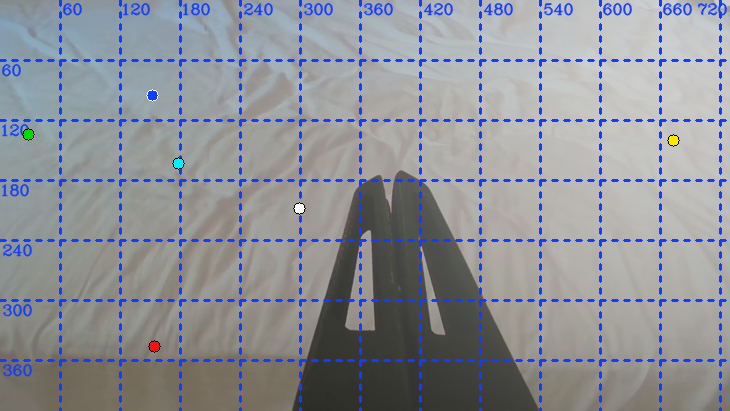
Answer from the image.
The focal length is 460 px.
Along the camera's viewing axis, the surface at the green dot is 529mm out.
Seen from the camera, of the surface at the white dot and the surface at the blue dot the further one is the surface at the blue dot.
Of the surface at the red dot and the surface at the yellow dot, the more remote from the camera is the surface at the yellow dot.
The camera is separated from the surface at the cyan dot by 508mm.
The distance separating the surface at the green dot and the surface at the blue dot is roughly 154mm.
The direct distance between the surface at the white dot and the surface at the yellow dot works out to 494mm.
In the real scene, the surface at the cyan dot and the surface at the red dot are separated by 210mm, point to point.
